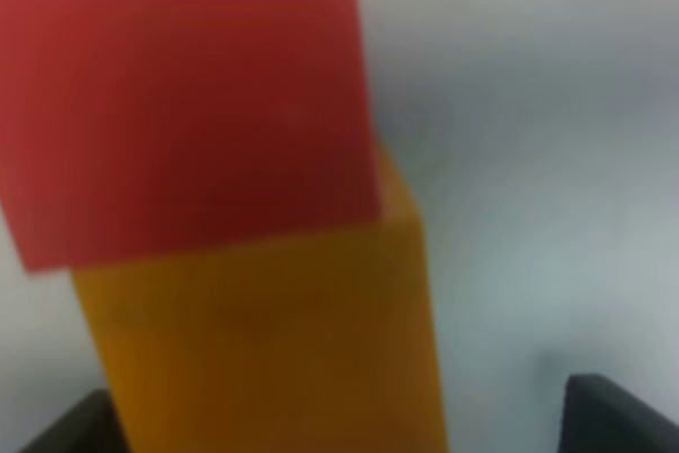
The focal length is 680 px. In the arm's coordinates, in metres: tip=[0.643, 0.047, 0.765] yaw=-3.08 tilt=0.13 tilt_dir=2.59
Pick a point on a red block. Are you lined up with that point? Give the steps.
Red block: at (158, 110)
Spot straight below the gripper: (339, 420)
Offset right in the image ≈ -0.023 m
Offset up in the image ≈ 0.061 m
Image right, in the arm's axes = (cos(yaw), sin(yaw)) = (cos(-3.08), sin(-3.08)) = (-0.998, -0.062)
Image up, in the arm's axes = (-sin(yaw), cos(yaw)) = (0.062, -0.998)
Move = offset right × image right + offset up × image up = -0.023 × (-0.998, -0.062) + 0.061 × (0.062, -0.998) = (0.027, -0.059) m
New position = tip + move = (0.643, 0.047) + (0.027, -0.059) = (0.670, -0.012) m
Length of the move = √(0.027² + (-0.059)²) = 0.065 m
Lined up (within 0.02 m)? 0.065 ≥ 0.02, so no
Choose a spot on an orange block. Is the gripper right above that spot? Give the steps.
Orange block: at (271, 365)
Spot straight below the gripper: (339, 420)
Offset right in the image ≈ -0.011 m
Offset up in the image ≈ 0.025 m
Image right, in the arm's axes = (cos(yaw), sin(yaw)) = (cos(-3.08), sin(-3.08)) = (-0.998, -0.062)
Image up, in the arm's axes = (-sin(yaw), cos(yaw)) = (0.062, -0.998)
Move = offset right × image right + offset up × image up = -0.011 × (-0.998, -0.062) + 0.025 × (0.062, -0.998) = (0.013, -0.024) m
New position = tip + move = (0.643, 0.047) + (0.013, -0.024) = (0.656, 0.023) m
Length of the move = √(0.013² + (-0.024)²) = 0.027 m
Lined up (within 0.02 m)? 0.027 ≥ 0.02, so no
